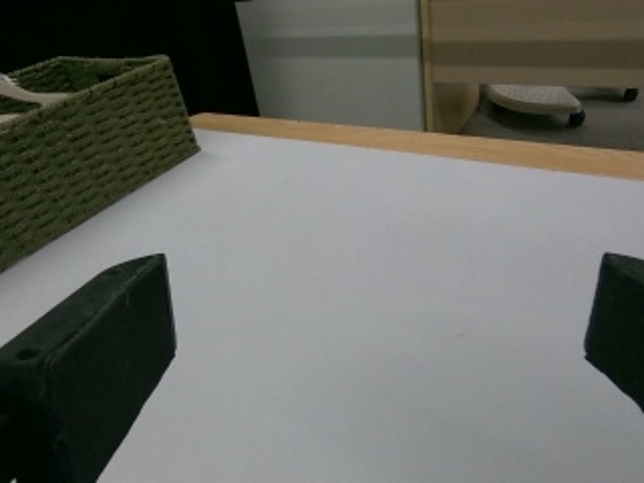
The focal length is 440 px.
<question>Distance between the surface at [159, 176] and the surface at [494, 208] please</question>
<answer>15.4 in</answer>
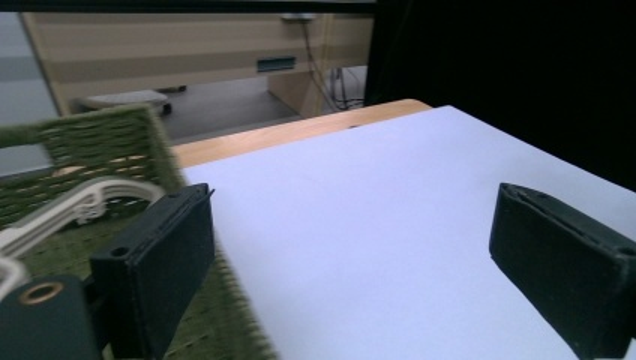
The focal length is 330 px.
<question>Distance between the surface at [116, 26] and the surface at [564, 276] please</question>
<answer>57.1 in</answer>
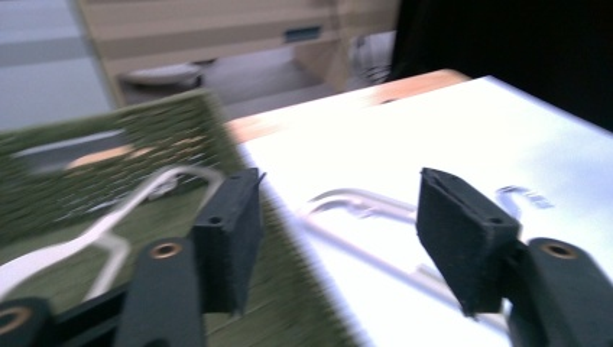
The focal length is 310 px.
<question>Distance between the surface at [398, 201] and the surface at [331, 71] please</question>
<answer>62.7 in</answer>
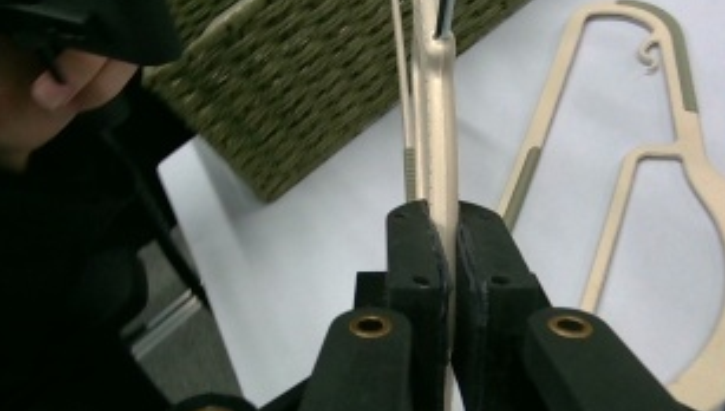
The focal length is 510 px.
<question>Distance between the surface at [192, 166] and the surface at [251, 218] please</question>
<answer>5.1 in</answer>
